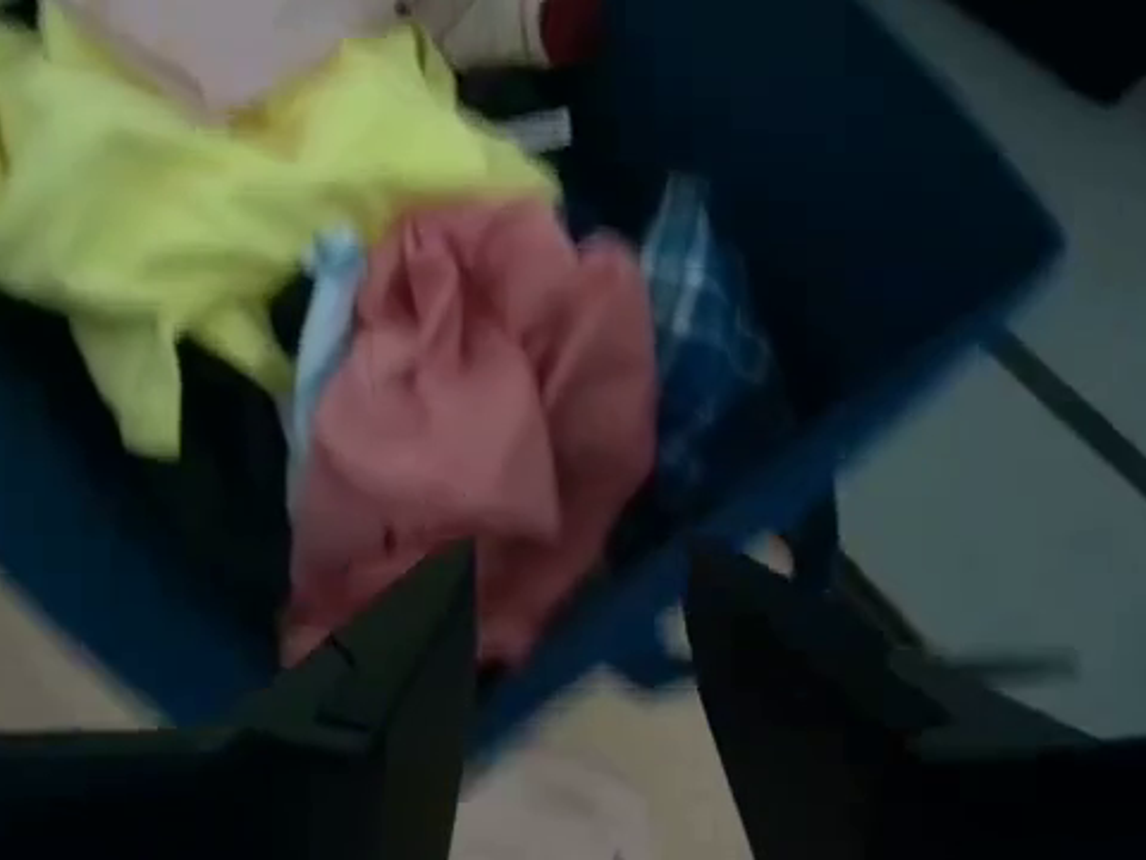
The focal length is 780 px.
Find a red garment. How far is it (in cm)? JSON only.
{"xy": [454, 392], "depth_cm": 24.1}
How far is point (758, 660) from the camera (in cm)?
8.0
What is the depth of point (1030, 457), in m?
1.353
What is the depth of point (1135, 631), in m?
1.243
